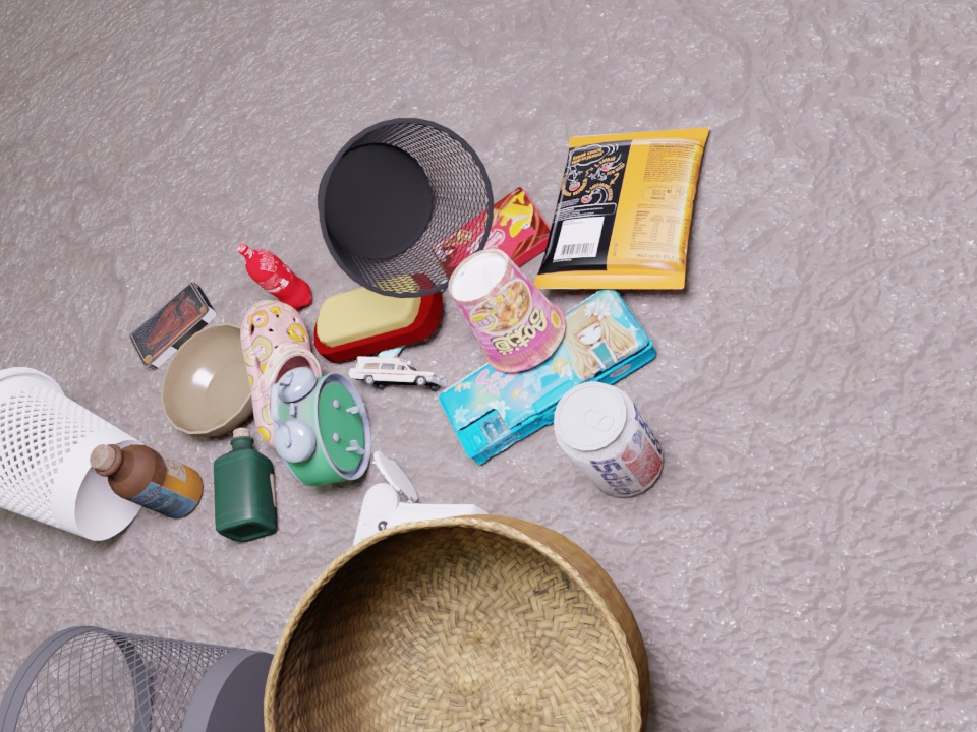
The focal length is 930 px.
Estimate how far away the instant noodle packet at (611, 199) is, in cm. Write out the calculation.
Edges: (535, 283), (708, 130)
Real size: about 25.7 cm
Size in the image = sqrt((708 - 535)^2 + (283 - 130)^2) = 231 px
Depth = focal length * real size / size in the image = 930 * 25.7 / 231 = 103.5 cm
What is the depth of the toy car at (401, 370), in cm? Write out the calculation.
Edges: (348, 374), (442, 378)
Real size: about 11.0 cm
Size in the image = sqrt((442 - 348)^2 + (378 - 374)^2) = 94 px
Depth = focal length * real size / size in the image = 930 * 11.0 / 94 = 108.8 cm
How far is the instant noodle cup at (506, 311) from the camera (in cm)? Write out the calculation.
Edges: (456, 267), (547, 358)
Real size: about 13.6 cm
Size in the image = sqrt((547 - 456)^2 + (358 - 267)^2) = 129 px
Depth = focal length * real size / size in the image = 930 * 13.6 / 129 = 98.0 cm
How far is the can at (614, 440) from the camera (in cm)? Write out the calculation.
Edges: (573, 388), (641, 493)
Real size: about 12.0 cm
Size in the image = sqrt((641 - 573)^2 + (493 - 388)^2) = 125 px
Depth = focal length * real size / size in the image = 930 * 12.0 / 125 = 89.3 cm
